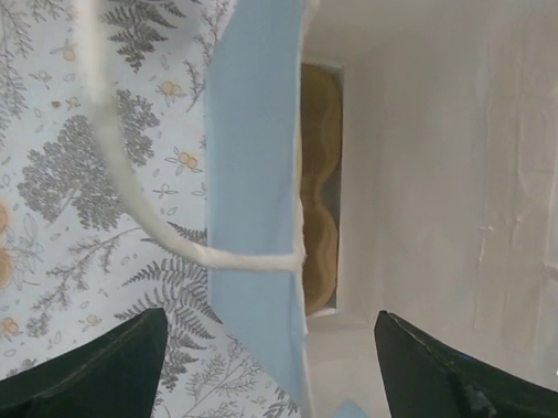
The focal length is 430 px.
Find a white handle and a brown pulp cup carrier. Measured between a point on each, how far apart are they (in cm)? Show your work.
White handle: pixel (93, 43), depth: about 35.0 cm
Brown pulp cup carrier: pixel (321, 98), depth: about 37.4 cm
Offset across the image: about 19.3 cm
Depth offset = 37.4 - 35.0 = 2.4 cm
Distance = sqrt(offset across the image^2 + depth offset^2) = sqrt(19.3^2 + 2.4^2) = 19.4 cm
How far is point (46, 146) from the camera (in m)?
0.351
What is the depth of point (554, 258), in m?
0.216
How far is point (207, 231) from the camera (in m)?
0.398
